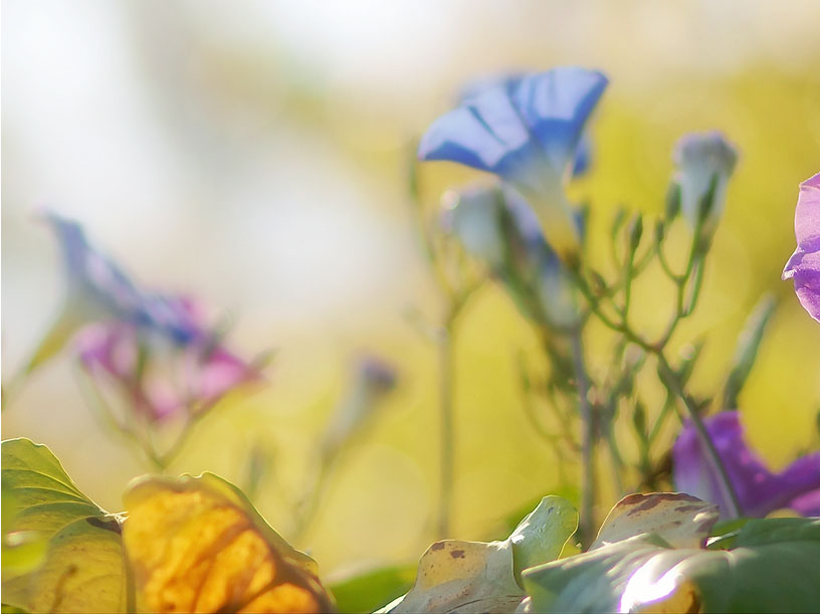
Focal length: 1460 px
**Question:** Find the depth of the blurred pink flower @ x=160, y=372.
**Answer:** ~0.479 m.

